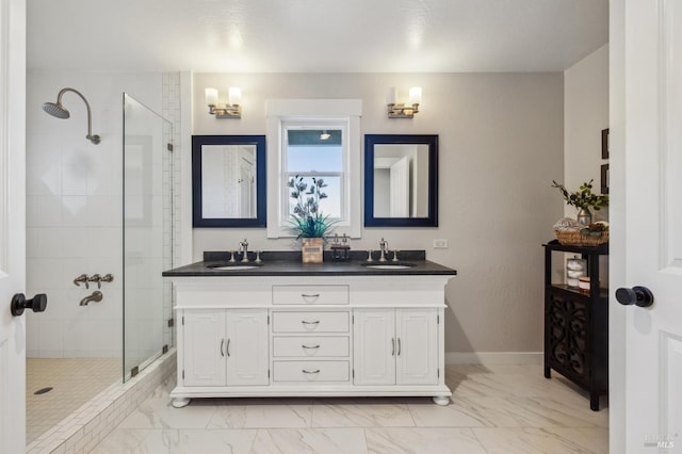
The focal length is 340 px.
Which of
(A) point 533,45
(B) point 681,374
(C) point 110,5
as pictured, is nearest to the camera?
(B) point 681,374

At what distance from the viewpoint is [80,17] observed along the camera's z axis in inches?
81.7

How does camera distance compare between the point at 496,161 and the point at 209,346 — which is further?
the point at 496,161

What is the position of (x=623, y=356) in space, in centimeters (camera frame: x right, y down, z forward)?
(95, 43, 113)

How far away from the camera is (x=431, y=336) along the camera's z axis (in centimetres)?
214

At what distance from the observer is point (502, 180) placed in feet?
9.20

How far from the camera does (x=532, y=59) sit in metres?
2.60

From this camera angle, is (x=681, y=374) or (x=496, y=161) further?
(x=496, y=161)

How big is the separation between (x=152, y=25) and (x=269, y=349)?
2.18 meters

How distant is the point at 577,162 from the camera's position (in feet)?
8.79

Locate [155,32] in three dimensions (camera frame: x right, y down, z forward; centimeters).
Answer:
(-123, -128, 223)

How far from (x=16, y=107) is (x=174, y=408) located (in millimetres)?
1887

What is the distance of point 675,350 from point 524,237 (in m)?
2.06

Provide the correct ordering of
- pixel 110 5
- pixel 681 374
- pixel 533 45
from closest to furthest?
pixel 681 374
pixel 110 5
pixel 533 45

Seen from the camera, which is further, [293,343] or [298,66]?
[298,66]

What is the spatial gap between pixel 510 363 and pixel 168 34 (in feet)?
11.6

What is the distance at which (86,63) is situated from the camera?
263 cm

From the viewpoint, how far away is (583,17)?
210 cm

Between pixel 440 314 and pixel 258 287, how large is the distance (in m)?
1.16

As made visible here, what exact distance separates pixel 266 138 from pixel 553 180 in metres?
2.38

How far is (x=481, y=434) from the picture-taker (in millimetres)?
1865

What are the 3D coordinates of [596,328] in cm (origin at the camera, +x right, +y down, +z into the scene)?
(159, 63, 211)

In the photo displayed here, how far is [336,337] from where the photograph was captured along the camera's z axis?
2.14 metres
